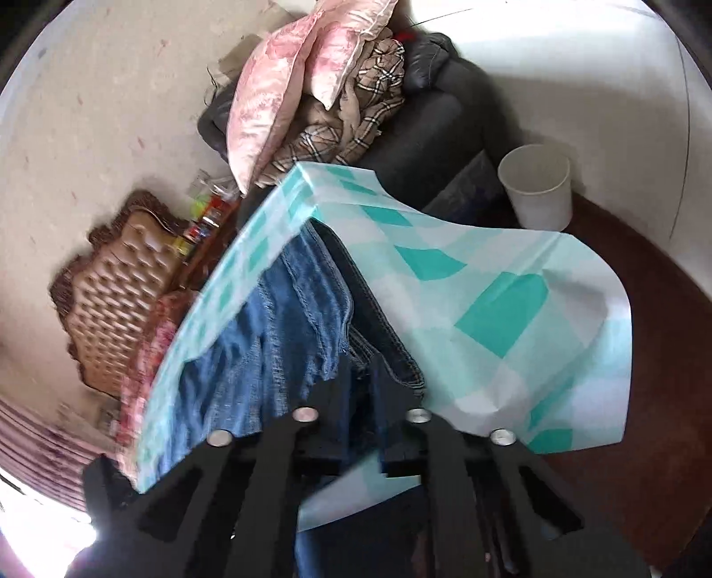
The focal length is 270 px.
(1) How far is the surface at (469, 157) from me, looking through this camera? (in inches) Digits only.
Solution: 26.3
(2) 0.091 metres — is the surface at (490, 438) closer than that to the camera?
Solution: yes
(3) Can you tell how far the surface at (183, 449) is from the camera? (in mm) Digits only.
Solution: 332
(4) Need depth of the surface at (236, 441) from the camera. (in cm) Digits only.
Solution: 6.7
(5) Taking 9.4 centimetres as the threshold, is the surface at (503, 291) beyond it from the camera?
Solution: yes
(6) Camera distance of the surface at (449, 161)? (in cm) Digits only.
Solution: 66.3
